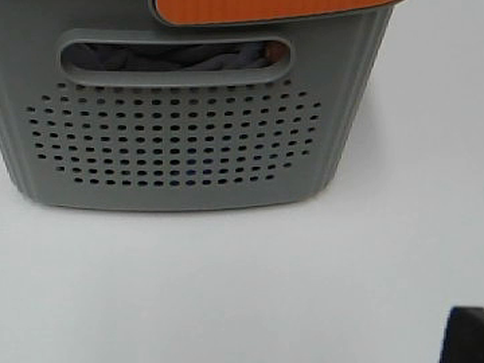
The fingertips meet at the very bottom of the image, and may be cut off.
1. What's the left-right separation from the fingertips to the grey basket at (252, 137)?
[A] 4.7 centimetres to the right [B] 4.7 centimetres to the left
[A] 4.7 centimetres to the right
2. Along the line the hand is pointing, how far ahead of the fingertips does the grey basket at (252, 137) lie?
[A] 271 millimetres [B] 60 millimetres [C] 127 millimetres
[A] 271 millimetres
